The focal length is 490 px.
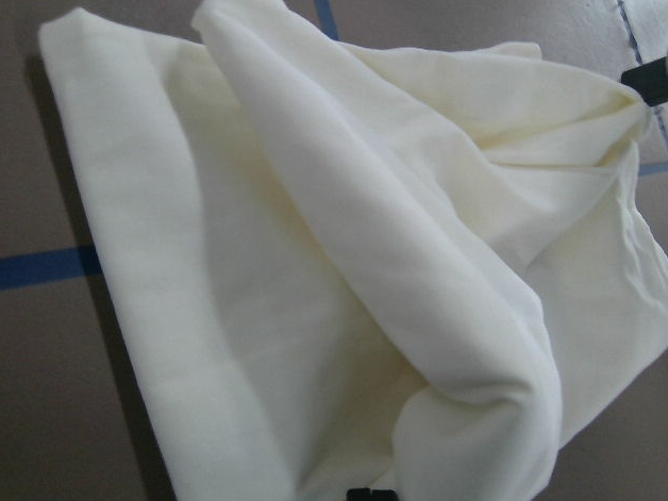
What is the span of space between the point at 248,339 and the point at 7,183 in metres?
0.086

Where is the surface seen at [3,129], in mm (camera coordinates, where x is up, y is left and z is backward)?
(36, 97, -145)

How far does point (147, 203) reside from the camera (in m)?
0.160

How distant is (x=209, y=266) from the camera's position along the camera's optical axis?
0.544 ft

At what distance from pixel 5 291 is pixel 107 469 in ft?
0.194

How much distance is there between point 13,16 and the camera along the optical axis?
0.497ft

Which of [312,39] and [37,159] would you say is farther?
[312,39]

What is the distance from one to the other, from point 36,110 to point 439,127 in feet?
0.523

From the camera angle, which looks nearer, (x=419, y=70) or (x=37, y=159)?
(x=37, y=159)

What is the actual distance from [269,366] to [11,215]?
0.297 feet

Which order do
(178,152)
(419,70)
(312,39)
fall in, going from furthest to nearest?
(419,70), (312,39), (178,152)

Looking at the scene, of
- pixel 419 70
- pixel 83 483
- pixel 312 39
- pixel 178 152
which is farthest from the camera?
pixel 419 70

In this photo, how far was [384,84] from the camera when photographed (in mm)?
215

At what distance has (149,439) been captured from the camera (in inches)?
6.03

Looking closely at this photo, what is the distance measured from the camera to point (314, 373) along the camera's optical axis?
0.174 m

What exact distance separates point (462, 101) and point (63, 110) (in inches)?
6.82

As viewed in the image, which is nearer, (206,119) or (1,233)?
(1,233)

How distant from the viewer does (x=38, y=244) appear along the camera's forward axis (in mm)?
146

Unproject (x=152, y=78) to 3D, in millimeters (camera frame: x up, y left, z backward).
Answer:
(58, 61, -167)

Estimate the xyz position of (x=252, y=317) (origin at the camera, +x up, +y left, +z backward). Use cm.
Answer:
(-2.3, 2.8, -16.9)

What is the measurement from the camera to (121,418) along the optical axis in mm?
150

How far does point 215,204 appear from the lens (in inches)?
6.68

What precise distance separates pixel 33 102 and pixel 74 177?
0.025m
